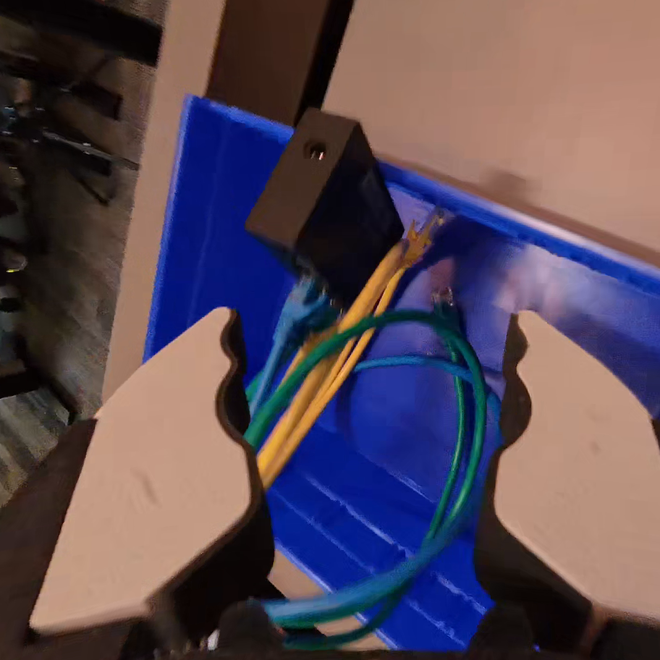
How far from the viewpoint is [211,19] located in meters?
0.400

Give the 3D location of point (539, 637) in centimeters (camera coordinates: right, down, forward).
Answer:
(2.9, 4.3, 6.5)

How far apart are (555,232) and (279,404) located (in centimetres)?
11.8

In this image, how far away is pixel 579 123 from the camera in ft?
0.827

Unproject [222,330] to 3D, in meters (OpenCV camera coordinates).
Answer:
(-0.023, 0.001, 0.115)

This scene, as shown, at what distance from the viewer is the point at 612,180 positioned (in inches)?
9.65

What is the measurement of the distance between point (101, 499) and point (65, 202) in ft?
6.861

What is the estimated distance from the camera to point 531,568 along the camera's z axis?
63 millimetres

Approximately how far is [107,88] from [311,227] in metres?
1.771

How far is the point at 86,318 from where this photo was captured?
1.946 m

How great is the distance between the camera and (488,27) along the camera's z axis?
0.274 meters

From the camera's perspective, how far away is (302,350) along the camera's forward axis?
21.7 cm

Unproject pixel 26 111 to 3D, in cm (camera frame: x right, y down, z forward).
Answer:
(-72.9, -52.6, 133.0)

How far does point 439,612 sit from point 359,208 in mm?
215

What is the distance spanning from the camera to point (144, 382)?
0.101 metres

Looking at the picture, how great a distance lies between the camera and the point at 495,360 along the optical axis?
291 millimetres
